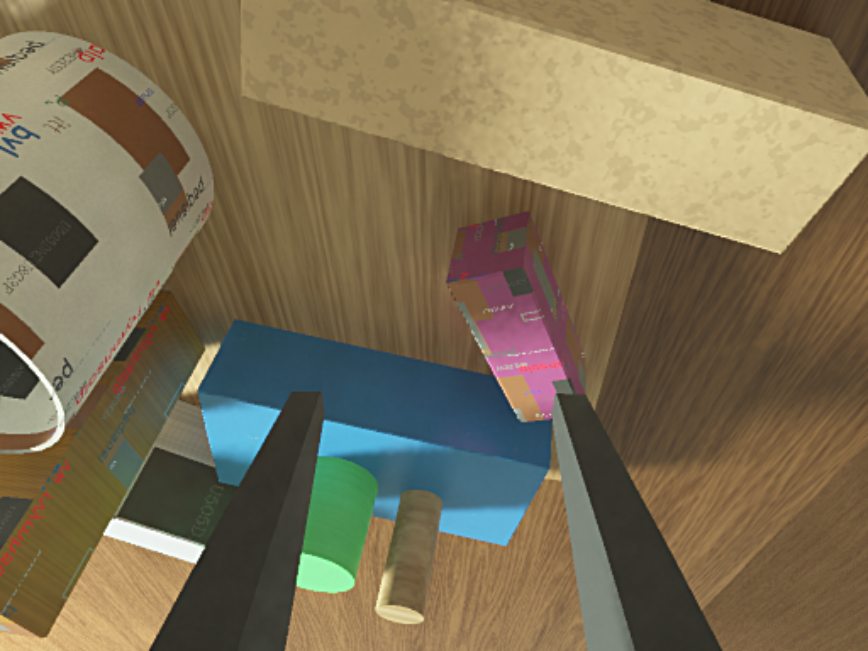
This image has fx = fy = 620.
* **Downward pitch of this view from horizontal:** 43°
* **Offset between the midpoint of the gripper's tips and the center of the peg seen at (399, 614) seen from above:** 13.1 cm
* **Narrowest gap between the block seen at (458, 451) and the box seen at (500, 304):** 1.0 cm
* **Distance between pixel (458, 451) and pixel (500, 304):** 6.7 cm
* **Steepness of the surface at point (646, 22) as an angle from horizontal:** 90°
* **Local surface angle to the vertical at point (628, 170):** 90°
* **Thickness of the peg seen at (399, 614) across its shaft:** 1.7 cm
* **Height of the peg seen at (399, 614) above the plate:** 4.5 cm
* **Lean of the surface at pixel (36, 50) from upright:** 0°
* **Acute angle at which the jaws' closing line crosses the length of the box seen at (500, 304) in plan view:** 66°
